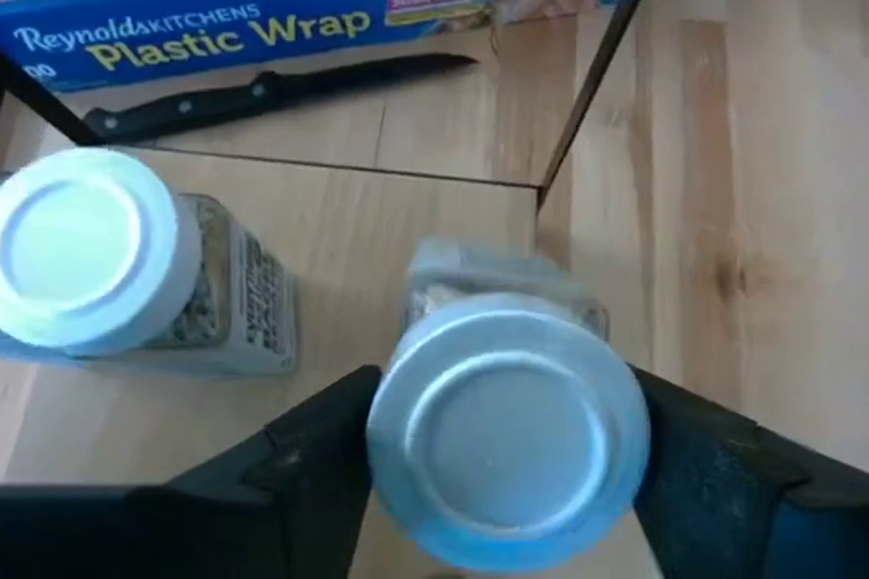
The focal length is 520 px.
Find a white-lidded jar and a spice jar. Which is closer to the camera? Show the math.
White-lidded jar: at (97, 256), depth ≈ 10.9 cm
Spice jar: at (509, 427), depth ≈ 8.0 cm
Depths: 8.0 < 10.9
Closer to the camera: spice jar
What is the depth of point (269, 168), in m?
0.231
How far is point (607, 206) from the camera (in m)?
0.276
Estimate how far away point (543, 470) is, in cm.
8.1
